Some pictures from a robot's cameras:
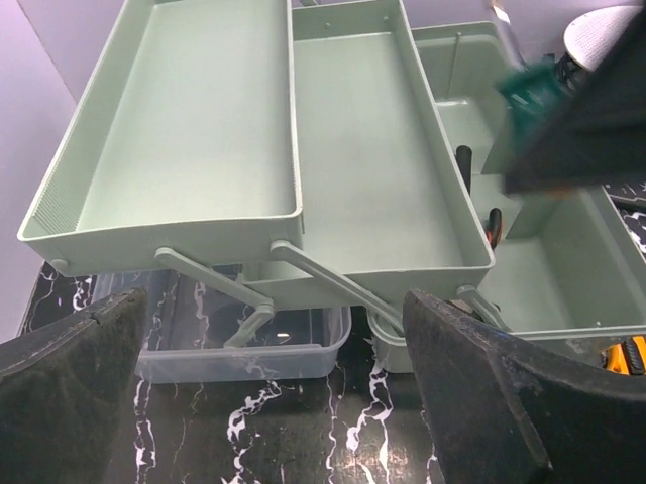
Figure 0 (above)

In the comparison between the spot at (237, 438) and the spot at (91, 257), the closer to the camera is the spot at (91, 257).
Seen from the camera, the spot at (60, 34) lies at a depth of 58.1 centimetres.
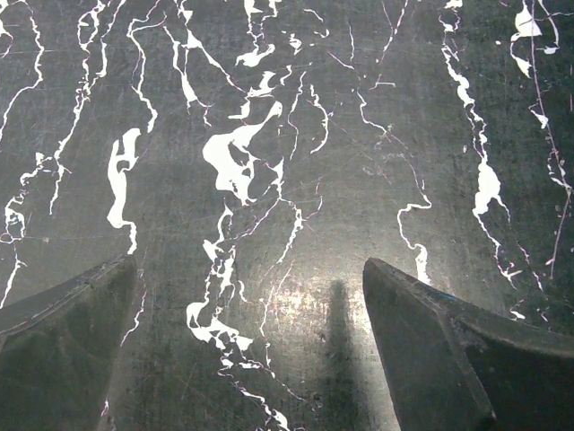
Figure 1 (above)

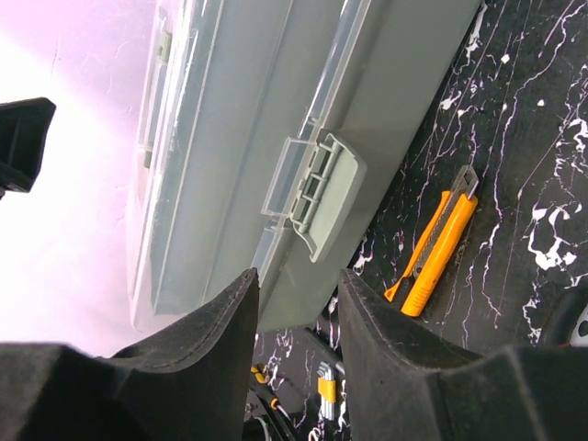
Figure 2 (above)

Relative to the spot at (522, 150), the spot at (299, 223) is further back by 6.0 centimetres.
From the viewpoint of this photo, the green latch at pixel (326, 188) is 30.9 centimetres away.
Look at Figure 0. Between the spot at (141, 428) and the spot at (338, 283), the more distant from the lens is the spot at (141, 428).
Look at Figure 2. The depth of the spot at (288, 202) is 32.4 centimetres.
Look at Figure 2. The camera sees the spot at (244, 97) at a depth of 27.1 centimetres.
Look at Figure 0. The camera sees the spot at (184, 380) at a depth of 40.2 centimetres.
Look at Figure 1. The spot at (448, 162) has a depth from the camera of 19.9 centimetres.
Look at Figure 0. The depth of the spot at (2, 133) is 49.4 centimetres.
